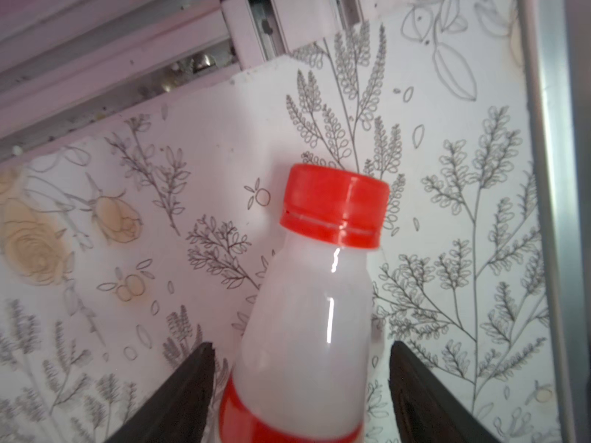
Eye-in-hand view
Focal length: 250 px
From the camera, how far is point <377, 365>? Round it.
roughly 4 inches
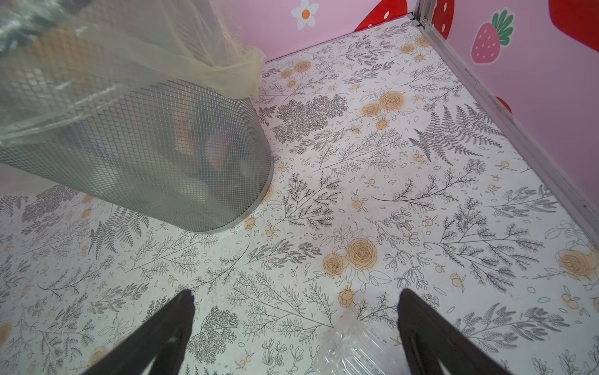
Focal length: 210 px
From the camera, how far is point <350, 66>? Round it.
roughly 18 inches
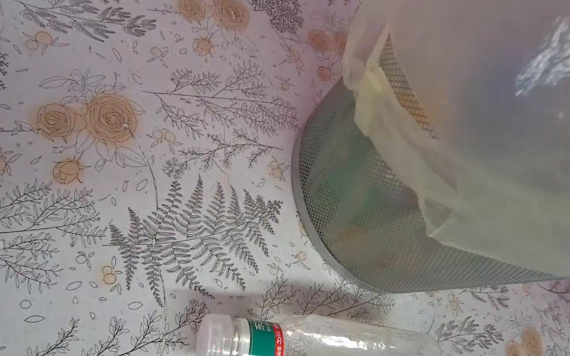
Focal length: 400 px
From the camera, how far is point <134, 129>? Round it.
roughly 13 inches
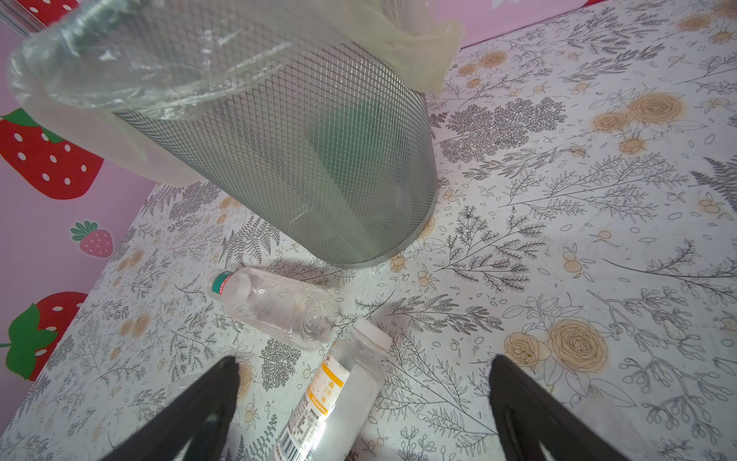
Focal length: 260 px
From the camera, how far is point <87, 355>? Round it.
roughly 18 inches
